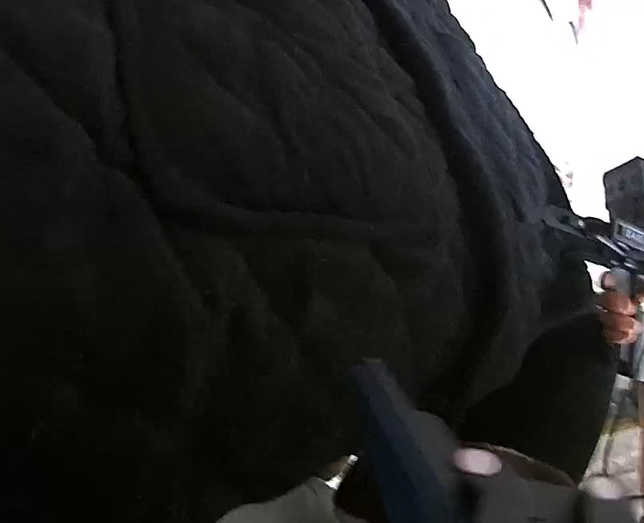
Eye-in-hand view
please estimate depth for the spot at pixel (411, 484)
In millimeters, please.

82 mm

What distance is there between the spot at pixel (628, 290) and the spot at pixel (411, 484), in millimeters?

473 mm

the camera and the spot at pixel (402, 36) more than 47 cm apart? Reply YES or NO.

NO

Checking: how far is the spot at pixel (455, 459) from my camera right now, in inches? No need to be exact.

3 in

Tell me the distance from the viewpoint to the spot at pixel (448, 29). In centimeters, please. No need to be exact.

37 cm

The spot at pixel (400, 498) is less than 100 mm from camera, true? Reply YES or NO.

YES

